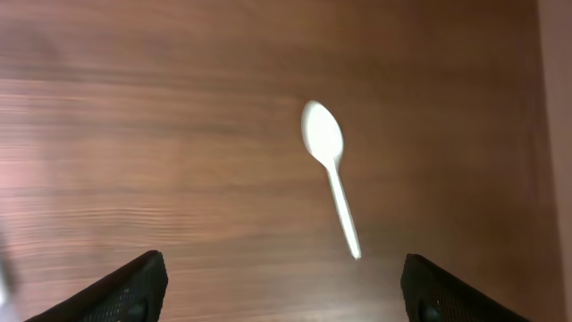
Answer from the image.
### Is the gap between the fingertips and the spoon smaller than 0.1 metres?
no

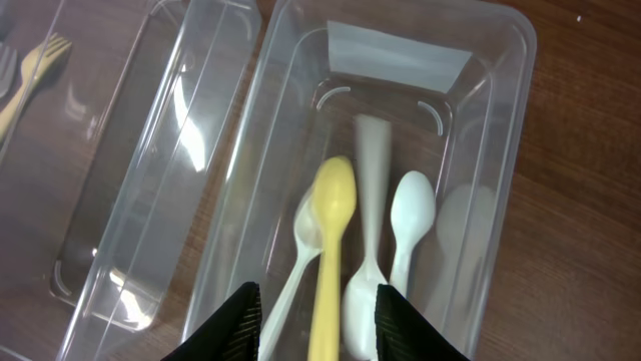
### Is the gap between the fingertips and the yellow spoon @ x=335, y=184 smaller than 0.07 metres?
no

